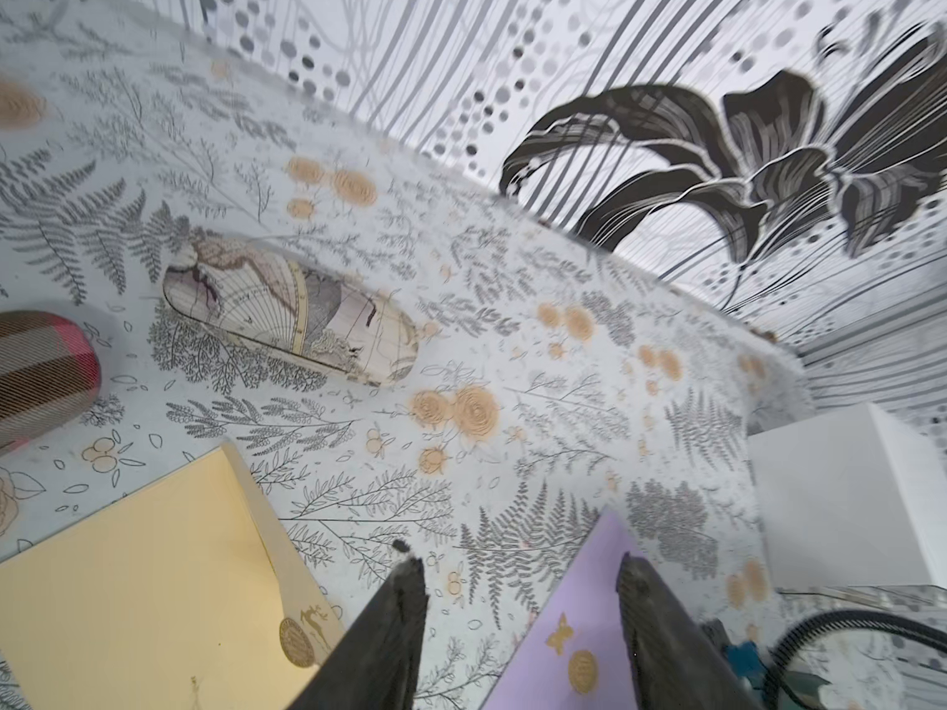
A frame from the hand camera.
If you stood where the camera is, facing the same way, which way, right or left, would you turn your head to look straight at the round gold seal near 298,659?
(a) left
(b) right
a

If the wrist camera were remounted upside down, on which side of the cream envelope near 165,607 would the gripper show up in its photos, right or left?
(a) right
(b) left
b

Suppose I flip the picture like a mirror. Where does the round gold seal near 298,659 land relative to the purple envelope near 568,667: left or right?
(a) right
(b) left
a

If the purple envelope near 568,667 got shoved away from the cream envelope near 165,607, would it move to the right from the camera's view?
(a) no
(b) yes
b

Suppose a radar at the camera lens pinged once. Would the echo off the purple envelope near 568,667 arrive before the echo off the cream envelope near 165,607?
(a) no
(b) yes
a

